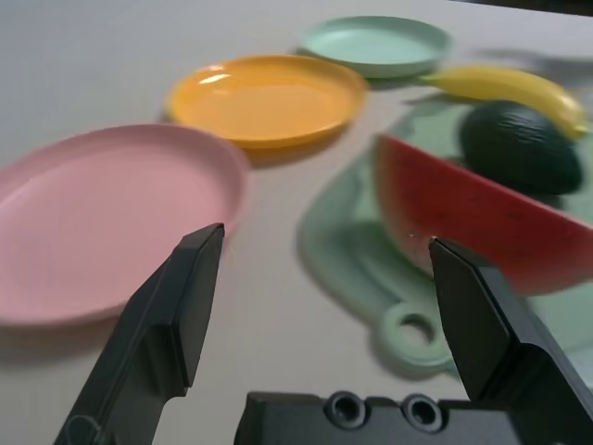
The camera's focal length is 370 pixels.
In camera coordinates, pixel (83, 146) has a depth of 0.298 m.
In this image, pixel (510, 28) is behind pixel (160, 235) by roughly 0.311 m.
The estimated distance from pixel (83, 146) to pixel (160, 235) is 0.125 m.
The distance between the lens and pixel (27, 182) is 0.270 m.
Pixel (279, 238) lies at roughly 0.245 m from the camera.
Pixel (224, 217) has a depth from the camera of 0.249 m.
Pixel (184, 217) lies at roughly 0.253 m from the camera.
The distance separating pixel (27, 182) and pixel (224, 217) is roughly 0.156 m.
